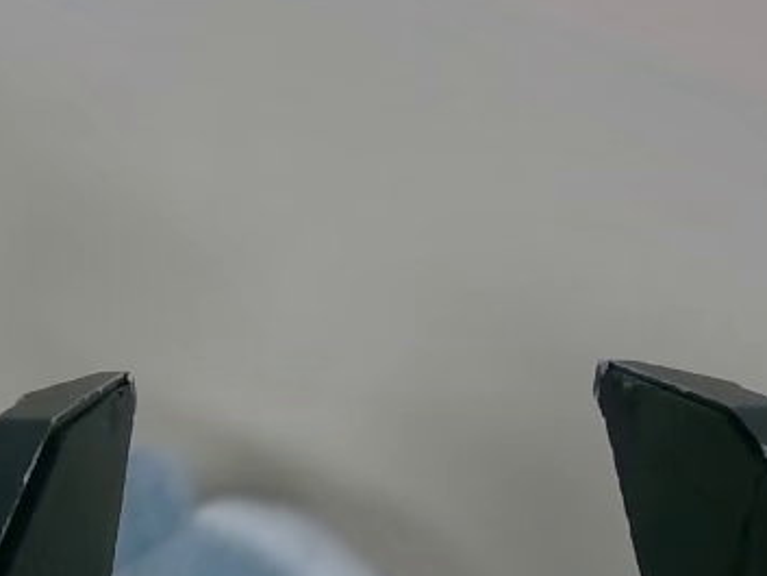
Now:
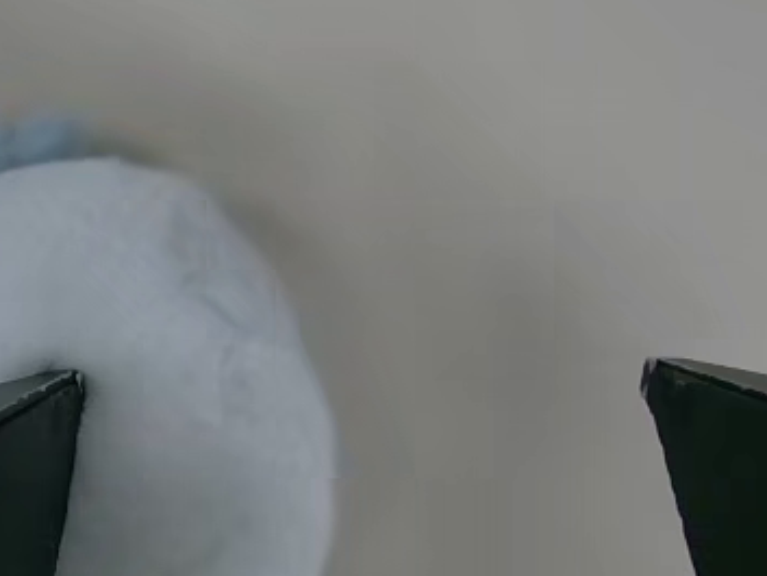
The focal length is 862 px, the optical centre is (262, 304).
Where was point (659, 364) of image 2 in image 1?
on the gripper
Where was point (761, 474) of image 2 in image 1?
on the gripper
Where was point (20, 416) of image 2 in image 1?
on the gripper
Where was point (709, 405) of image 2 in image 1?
on the gripper
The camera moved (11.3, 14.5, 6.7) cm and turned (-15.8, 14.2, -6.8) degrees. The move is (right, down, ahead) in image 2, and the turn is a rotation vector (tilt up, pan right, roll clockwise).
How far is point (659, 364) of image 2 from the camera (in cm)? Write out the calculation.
In image 1: it moves with the camera, so can't triangulate
Depth: about 10.2 cm
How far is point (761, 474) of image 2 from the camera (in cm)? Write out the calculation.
In image 1: it moves with the camera, so can't triangulate
Depth: about 7.9 cm
